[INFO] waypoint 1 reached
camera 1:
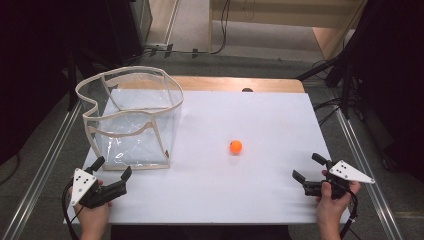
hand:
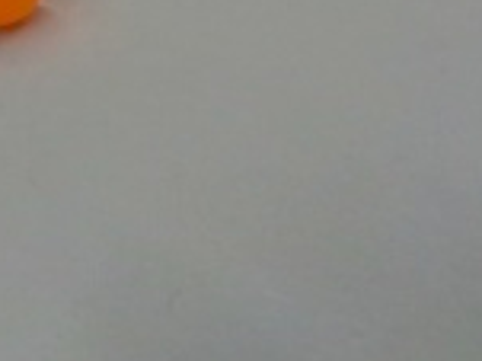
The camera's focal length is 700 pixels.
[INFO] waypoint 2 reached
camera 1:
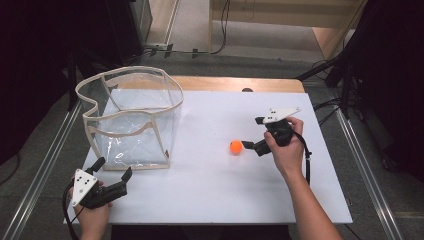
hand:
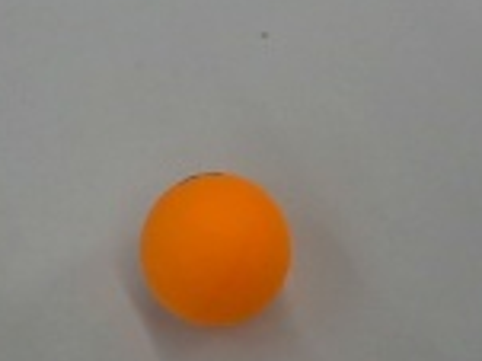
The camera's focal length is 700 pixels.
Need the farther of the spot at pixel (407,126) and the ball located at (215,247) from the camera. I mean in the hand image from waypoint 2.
The spot at pixel (407,126) lies farther out.
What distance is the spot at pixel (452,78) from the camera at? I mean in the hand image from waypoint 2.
About 0.240 m from the camera.
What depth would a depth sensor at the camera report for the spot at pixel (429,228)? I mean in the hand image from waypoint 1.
Its depth is about 0.179 m.
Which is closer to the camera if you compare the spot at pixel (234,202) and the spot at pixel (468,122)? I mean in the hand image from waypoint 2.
The spot at pixel (234,202), I think.
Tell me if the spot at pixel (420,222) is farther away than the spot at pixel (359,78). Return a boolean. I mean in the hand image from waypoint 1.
false
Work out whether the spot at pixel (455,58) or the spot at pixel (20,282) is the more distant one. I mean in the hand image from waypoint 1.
The spot at pixel (455,58) is more distant.
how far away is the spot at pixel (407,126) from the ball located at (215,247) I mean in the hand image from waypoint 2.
Best guess: 0.090 m.
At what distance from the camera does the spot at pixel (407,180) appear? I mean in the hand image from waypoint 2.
Approximately 0.221 m.
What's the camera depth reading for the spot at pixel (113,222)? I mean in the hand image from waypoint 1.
Approximately 0.187 m.
